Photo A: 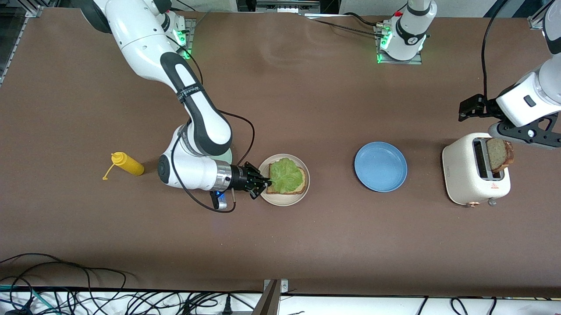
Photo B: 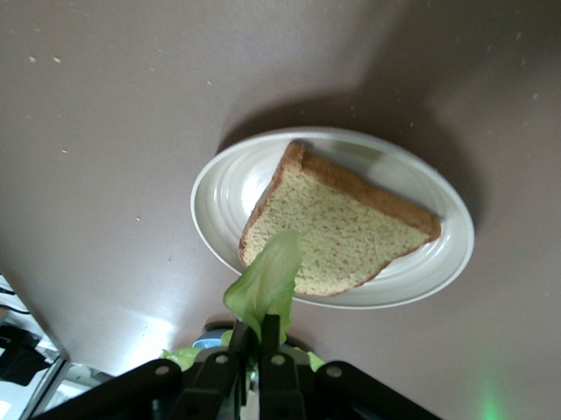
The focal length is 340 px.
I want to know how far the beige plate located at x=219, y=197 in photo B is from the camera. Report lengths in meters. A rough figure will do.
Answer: about 0.25 m
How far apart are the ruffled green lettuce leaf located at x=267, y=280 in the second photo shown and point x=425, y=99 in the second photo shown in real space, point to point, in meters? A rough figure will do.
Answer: about 0.12 m
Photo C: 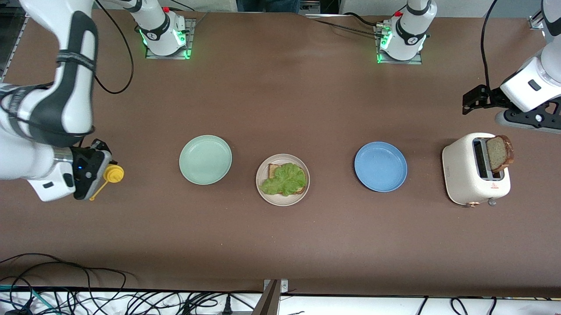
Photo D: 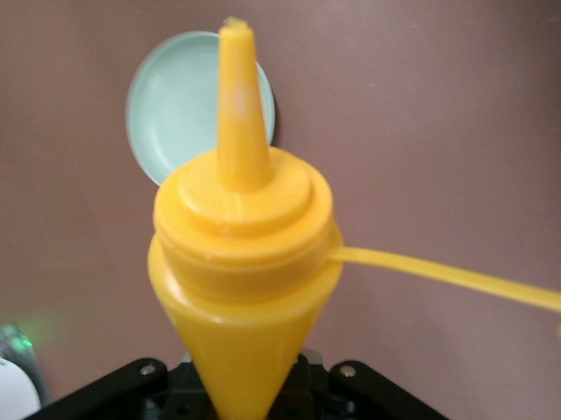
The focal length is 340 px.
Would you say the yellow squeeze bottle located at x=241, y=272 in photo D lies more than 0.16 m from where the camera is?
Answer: no
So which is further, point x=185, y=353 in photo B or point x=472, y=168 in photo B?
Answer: point x=472, y=168 in photo B
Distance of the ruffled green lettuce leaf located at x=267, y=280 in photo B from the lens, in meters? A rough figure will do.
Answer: about 0.15 m
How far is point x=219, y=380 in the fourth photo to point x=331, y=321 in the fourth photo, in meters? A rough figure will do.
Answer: about 0.35 m
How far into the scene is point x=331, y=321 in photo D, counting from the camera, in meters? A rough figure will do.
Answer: about 0.41 m
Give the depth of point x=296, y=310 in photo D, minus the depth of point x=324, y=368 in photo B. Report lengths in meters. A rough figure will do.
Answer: -0.03 m
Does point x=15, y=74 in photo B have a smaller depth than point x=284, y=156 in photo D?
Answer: no
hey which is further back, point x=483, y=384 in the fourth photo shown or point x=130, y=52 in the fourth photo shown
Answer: point x=130, y=52 in the fourth photo shown
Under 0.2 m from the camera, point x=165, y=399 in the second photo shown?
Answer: yes
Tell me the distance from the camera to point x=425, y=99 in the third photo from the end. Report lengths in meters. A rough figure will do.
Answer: about 0.18 m
